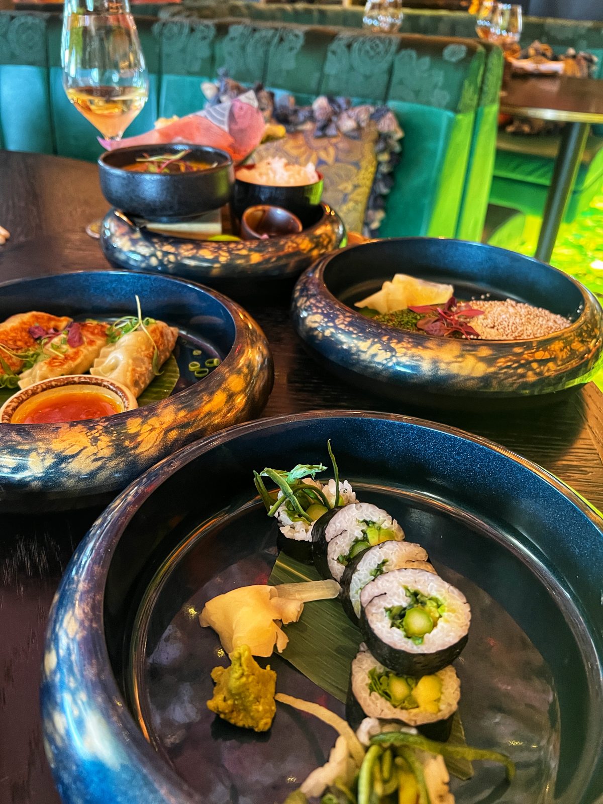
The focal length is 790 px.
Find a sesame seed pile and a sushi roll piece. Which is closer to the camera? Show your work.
Sesame seed pile: at (514, 321), depth ≈ 59.4 cm
Sushi roll piece: at (414, 621), depth ≈ 36.3 cm
Depths: 36.3 < 59.4
Answer: sushi roll piece
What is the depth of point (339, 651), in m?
0.384
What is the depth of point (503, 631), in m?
0.397
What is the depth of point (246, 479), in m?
0.442
